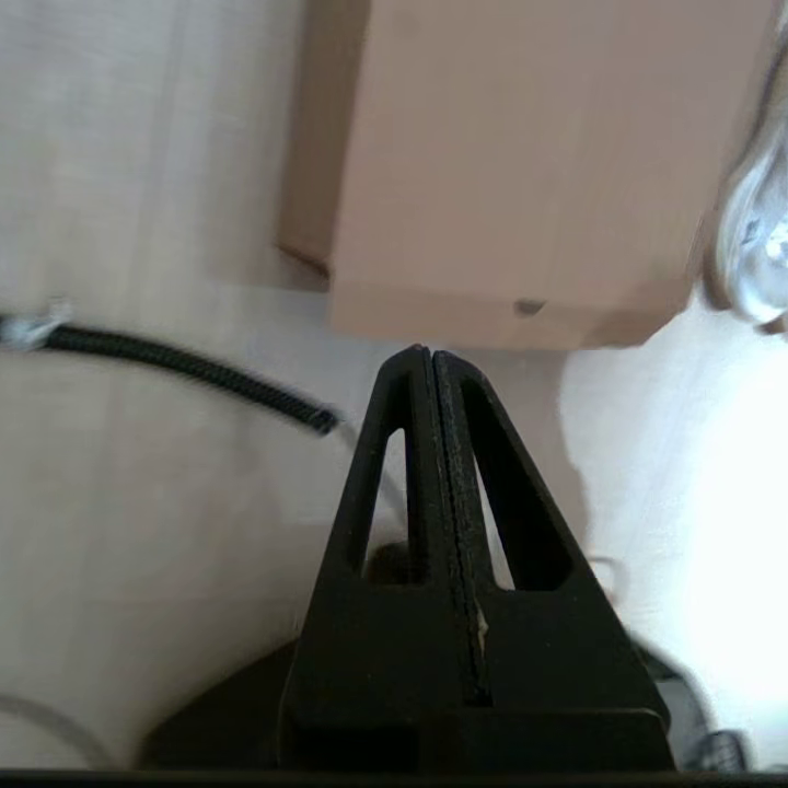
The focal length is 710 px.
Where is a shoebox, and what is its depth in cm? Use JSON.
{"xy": [521, 132], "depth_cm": 48.0}
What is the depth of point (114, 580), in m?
0.61
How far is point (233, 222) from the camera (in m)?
0.55
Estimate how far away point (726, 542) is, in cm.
93.3
